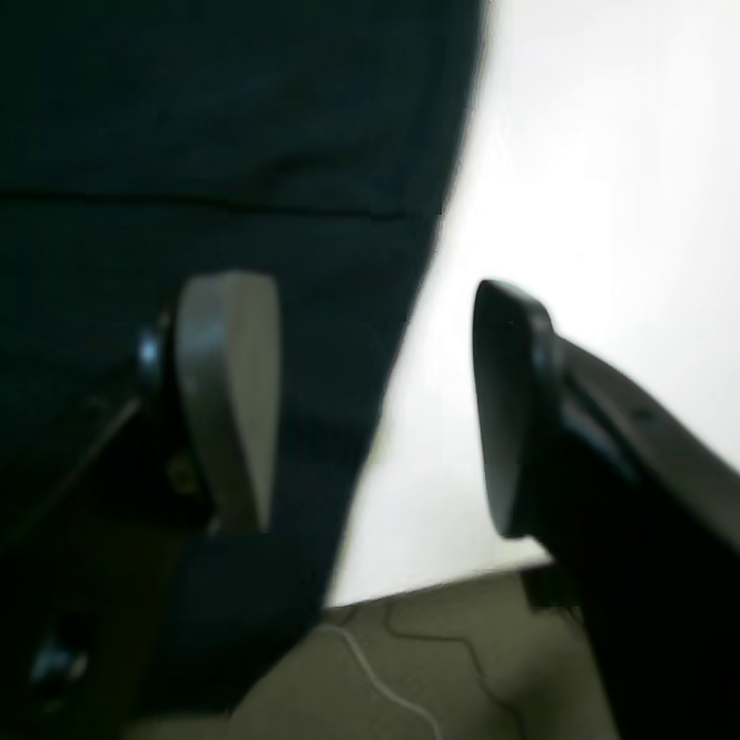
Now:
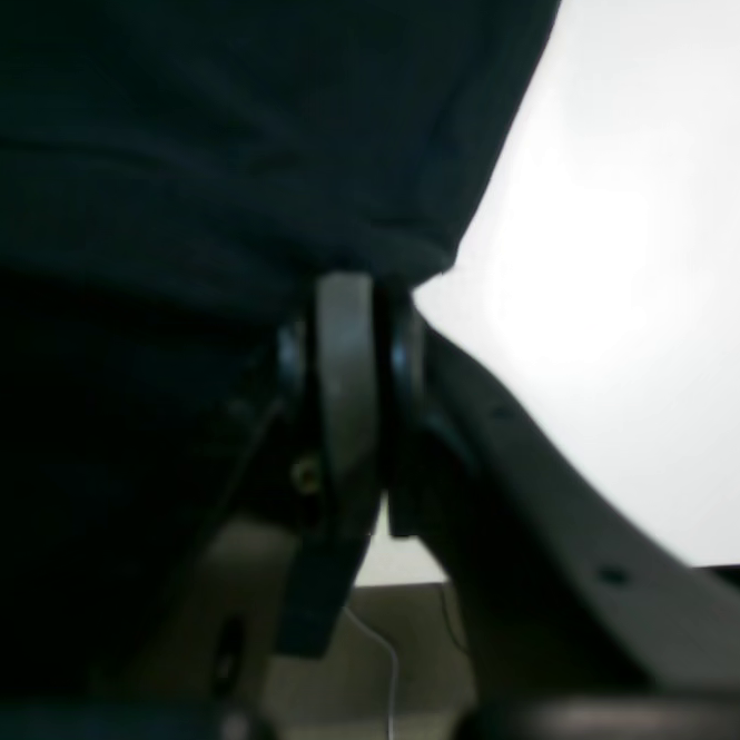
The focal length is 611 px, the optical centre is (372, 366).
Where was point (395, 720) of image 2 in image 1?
out of view
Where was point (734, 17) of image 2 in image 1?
[637, 43]
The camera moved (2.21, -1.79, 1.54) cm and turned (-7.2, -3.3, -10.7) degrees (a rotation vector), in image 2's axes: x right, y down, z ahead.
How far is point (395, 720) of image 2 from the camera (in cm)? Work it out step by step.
Same point in image 1: out of view, so can't triangulate
Depth by eye ≈ 94.6 cm
